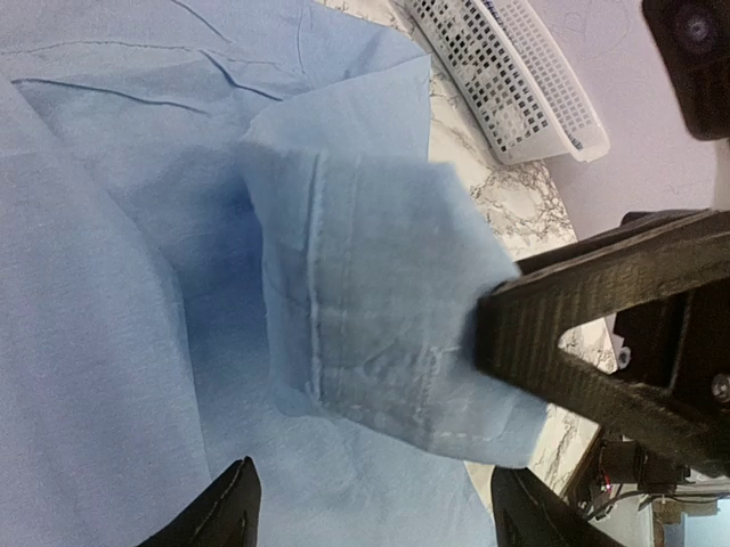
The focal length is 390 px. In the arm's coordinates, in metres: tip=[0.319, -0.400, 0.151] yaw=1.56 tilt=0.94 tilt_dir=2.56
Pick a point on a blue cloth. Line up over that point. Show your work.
Blue cloth: at (244, 270)
Going straight down, the gripper lands at: (235, 437)
Gap right in the picture ≈ 0.000 m
Gap up in the picture ≈ 0.099 m
Picture right, in the arm's axes = (cos(yaw), sin(yaw)) = (cos(1.56), sin(1.56)) = (0.011, 1.000)
Picture up, in the arm's axes = (-sin(yaw), cos(yaw)) = (-1.000, 0.011)
Move = gap right * picture right + gap up * picture up = 0.000 * (0.011, 1.000) + 0.099 * (-1.000, 0.011) = (-0.099, 0.001) m
Goal = tip + move = (0.319, -0.400) + (-0.099, 0.001) = (0.220, -0.399) m
Length of the move = sqrt((-0.099)^2 + 0.001^2) = 0.099 m
Lined up to begin with (within 0.02 m)? 0.099 >= 0.02, so no
